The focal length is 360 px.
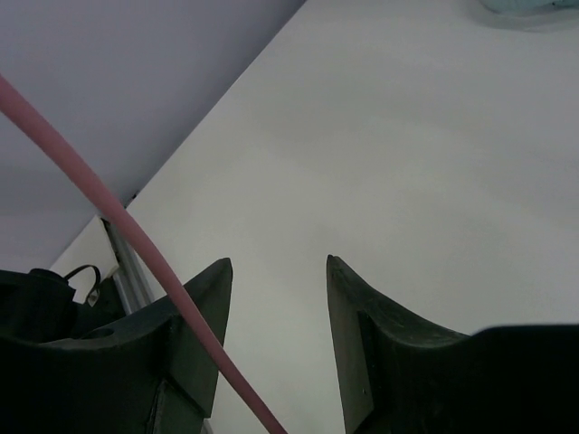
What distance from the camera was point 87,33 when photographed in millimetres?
543

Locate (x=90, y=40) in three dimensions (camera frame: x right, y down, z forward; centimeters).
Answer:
(-31.3, -27.9, 54.9)

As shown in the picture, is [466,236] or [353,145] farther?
[353,145]

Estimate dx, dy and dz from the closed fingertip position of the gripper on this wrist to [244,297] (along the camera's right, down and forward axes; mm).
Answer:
(-44, 63, 226)

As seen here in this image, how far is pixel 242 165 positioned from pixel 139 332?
42.9cm

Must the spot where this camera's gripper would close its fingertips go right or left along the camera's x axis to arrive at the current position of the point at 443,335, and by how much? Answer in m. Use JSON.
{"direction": "right", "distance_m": 0.035}

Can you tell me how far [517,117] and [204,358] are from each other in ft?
1.064

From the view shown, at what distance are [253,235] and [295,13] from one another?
0.513 m

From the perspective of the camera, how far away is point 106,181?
65.6cm

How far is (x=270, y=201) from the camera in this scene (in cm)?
42.7

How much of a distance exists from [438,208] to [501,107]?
112 mm

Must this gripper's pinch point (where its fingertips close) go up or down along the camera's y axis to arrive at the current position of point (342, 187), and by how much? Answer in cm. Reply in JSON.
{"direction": "up", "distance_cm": 5.3}

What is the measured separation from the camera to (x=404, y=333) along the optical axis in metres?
0.072

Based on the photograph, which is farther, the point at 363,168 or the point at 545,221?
the point at 363,168

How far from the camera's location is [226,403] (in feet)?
1.068

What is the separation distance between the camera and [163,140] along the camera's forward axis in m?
0.677

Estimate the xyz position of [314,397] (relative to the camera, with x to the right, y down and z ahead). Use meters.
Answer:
(0.018, 0.142, 0.284)

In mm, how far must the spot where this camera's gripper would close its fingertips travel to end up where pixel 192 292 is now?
52

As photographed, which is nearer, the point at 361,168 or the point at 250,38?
the point at 361,168

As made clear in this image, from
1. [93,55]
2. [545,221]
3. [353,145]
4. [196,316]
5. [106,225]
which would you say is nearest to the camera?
[196,316]

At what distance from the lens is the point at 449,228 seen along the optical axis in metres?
0.291

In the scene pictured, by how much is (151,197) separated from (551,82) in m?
0.546

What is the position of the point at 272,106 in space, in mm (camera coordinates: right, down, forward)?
(-27, -166, 523)

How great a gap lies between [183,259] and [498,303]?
0.358 m

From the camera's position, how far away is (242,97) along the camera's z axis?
0.588 m

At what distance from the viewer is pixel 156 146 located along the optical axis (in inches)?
26.54

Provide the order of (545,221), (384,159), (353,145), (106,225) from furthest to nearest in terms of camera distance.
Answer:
(106,225) > (353,145) > (384,159) > (545,221)
